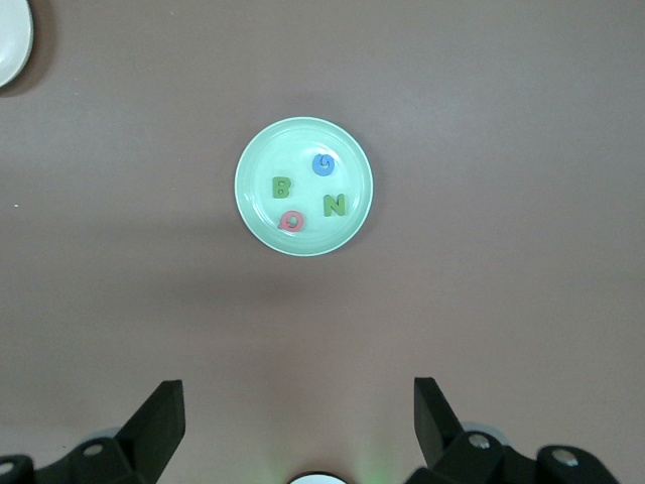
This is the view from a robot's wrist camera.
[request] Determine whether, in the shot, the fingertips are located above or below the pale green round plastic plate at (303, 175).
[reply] The fingertips appear below the pale green round plastic plate at (303, 175) in the shot.
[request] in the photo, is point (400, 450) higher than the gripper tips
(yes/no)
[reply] No.
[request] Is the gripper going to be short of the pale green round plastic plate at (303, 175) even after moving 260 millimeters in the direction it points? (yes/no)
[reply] yes
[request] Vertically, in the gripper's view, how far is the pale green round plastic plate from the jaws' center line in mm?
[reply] Roughly 111 millimeters up.
